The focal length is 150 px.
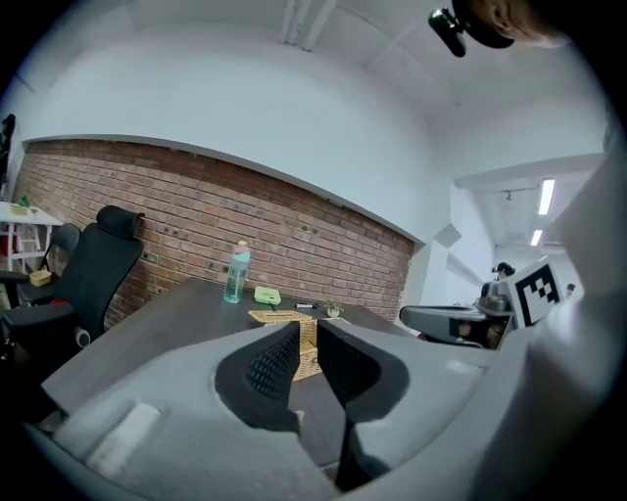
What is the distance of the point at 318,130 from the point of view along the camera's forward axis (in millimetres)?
774

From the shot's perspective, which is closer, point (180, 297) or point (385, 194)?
point (180, 297)

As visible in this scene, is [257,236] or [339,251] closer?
[257,236]

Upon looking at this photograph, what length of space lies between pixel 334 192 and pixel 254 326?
784 mm

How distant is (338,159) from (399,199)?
58.8 centimetres

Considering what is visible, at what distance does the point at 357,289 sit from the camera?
108.9 centimetres

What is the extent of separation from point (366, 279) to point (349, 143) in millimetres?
1007

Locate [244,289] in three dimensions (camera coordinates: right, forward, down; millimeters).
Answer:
(-387, 801, 234)

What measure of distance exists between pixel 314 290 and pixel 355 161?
899 mm

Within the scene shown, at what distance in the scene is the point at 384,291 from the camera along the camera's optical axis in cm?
120.1

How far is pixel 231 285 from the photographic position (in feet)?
1.933

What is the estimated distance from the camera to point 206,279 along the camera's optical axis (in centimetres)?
72.7

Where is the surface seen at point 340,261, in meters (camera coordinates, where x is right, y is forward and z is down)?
(0.205, 1.024, 0.090)

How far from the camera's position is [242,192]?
77.7 cm

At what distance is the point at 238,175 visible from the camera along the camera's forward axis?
2.494 ft

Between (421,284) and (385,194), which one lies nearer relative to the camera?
(385,194)

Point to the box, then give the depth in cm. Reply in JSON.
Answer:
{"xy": [306, 357], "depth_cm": 28.3}

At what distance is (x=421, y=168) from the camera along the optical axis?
1.170 metres
